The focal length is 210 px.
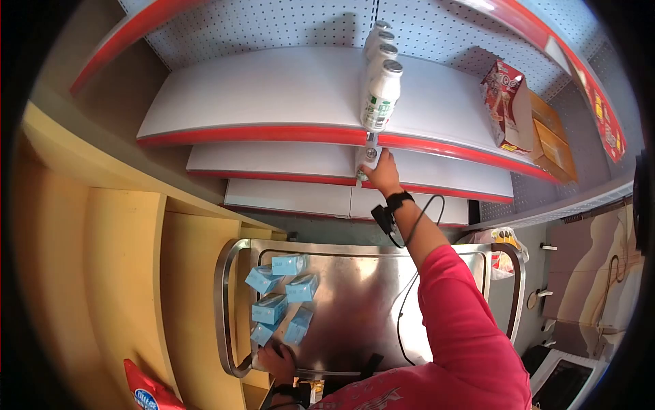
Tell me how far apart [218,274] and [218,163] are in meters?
0.481

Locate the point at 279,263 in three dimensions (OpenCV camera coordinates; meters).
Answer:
(-0.102, 0.120, 0.390)

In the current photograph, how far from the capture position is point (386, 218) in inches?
17.28

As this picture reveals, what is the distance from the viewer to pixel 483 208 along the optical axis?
40.25 inches

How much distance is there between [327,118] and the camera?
1.298 feet

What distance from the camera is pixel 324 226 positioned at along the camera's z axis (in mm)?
1190

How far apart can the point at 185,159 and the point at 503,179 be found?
1316 mm

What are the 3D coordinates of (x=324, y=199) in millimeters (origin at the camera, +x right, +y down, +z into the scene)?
(-37, -12, 1078)

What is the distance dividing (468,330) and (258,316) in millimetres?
375

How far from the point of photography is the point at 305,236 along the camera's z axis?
3.884ft

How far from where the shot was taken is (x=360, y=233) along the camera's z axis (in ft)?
3.973

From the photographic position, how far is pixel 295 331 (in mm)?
356

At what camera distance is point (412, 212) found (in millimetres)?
376

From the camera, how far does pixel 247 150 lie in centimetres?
67.8

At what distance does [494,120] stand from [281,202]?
989 mm

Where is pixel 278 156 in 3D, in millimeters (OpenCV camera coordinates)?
(-178, -152, 680)
